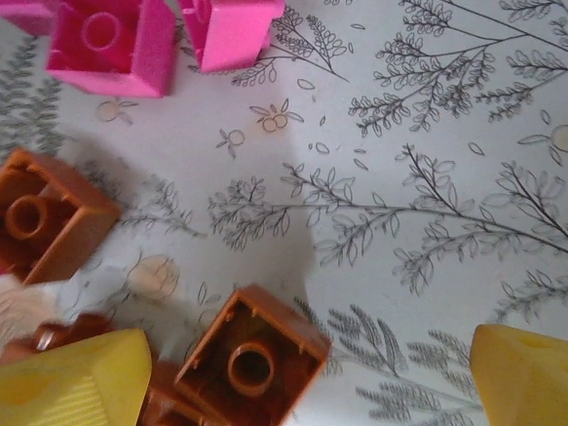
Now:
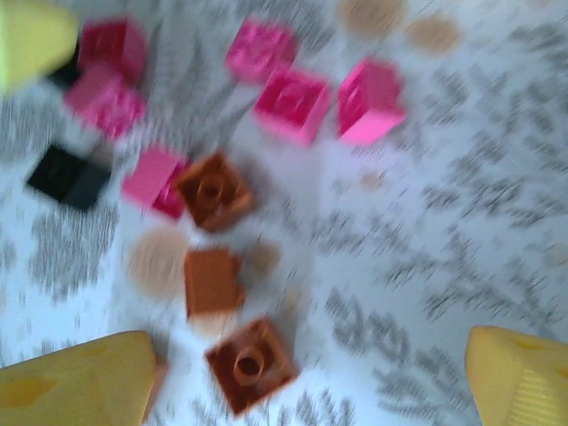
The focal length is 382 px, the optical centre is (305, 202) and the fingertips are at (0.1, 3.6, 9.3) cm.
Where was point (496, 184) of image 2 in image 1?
[450, 66]
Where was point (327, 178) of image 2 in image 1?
[209, 136]
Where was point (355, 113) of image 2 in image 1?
[205, 22]
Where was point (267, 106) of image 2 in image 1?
[72, 59]
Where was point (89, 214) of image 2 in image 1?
out of view
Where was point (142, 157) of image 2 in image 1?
out of view
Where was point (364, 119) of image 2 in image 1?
[219, 25]
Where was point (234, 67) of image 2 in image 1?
[15, 17]
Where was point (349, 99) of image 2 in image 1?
[194, 5]
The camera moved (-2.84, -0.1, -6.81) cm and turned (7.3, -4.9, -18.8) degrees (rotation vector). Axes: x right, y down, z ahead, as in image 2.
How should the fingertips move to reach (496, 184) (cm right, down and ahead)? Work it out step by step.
In image 1: (450, 66)
Lens distortion: small
Corrected for the turn = (450, 66) rotated by (-7.3, 4.9, 18.8) degrees = (513, 173)
Shift in x = 513 - 496 = 17 px
Pixels from centre = 513 - 305 = 208 px
Depth = (focal length · move right - pixels from centre · move ahead) / shift = (382 · (-2.84) - 208 · (-6.81)) / 17 = (-1084.88 - (-1416.48)) / 17 = 331.6 / 17 = 19.5 cm
Right of the camera = (x - centre x) · depth / focal length = (496 - 305) · 19.5 / 382 = 9.8 cm
Down from the camera = (y - centre y) · depth / focal length = (184 - 202) · 19.5 / 382 = -0.9 cm
From the fingertips = (right, down, depth) - fingertips = (9.8, -0.9, 19.5) - (0.1, 3.6, 9.3) = (9.7, -4.5, 10.2) cm
Between the fingers? no
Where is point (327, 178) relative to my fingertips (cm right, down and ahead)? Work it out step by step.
In image 1: (209, 136)
Lens distortion: small
Corrected for the turn = (209, 136) rotated by (-7.3, 4.9, 18.8) degrees = (262, 164)
Shift in x = 262 - 327 = -65 px
Pixels from centre = 262 - 305 = -43 px
Depth = (focal length · move right - pixels from centre · move ahead) / shift = (382 · (-2.84) - (-43) · (-6.81)) / (-65) = (-1084.88 - 292.83) / (-65) = -1377.71 / (-65) = 21.2 cm
Right of the camera = (x - centre x) · depth / focal length = (327 - 305) · 21.2 / 382 = 1.2 cm
Down from the camera = (y - centre y) · depth / focal length = (178 - 202) · 21.2 / 382 = -1.3 cm
From the fingertips = (right, down, depth) - fingertips = (1.2, -1.3, 21.2) - (0.1, 3.6, 9.3) = (1.1, -4.9, 11.9) cm
Between the fingers? no
